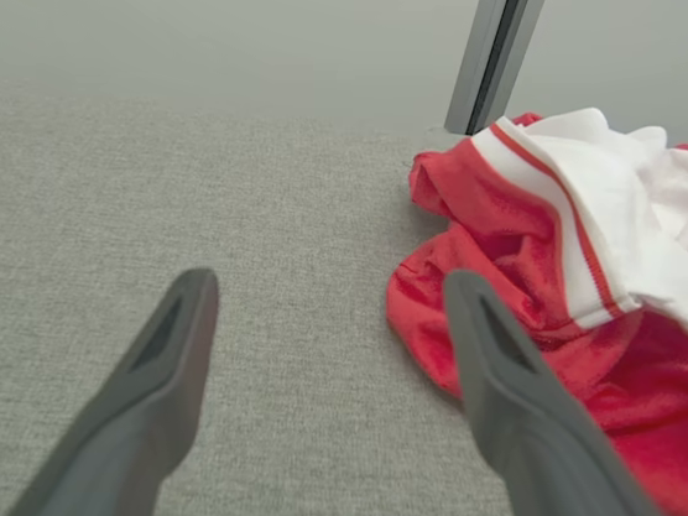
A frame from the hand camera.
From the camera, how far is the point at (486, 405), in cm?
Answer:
I'd estimate 8.1 centimetres.
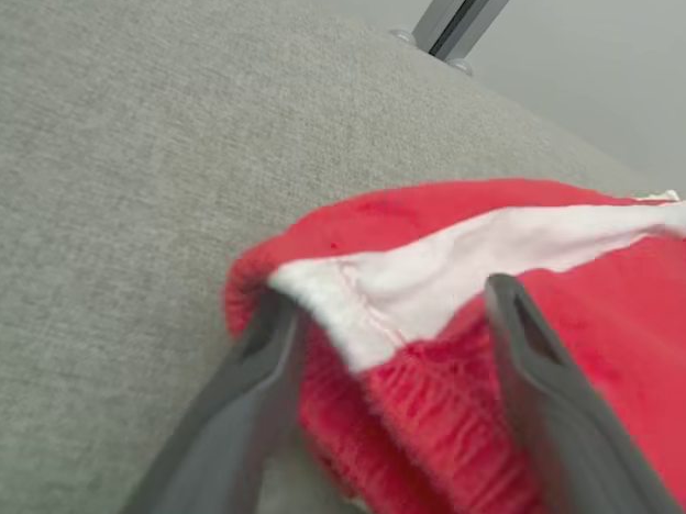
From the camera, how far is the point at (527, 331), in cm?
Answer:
I'd estimate 8.8 centimetres.
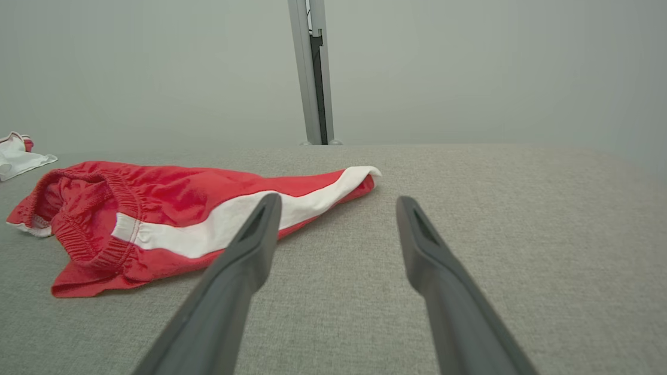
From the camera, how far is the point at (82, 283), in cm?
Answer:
I'd estimate 22.8 centimetres.
